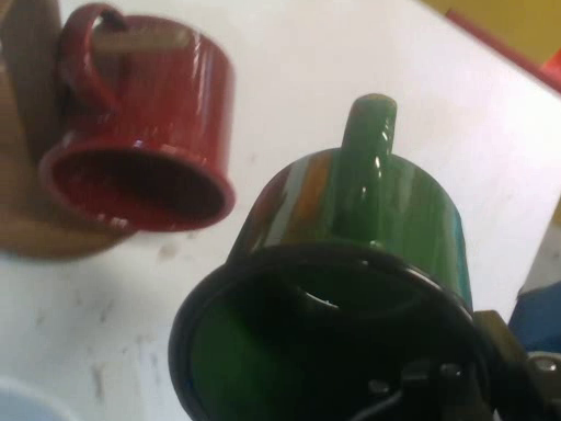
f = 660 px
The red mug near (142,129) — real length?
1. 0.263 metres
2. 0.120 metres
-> 2.
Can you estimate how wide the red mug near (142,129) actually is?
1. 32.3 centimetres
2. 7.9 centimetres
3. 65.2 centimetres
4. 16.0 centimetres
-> 2.
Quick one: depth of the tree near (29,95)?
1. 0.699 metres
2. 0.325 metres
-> 2.
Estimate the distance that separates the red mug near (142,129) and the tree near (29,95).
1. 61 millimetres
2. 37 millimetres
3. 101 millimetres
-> 1.
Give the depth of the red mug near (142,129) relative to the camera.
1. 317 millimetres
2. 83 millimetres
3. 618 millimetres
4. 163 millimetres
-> 1.
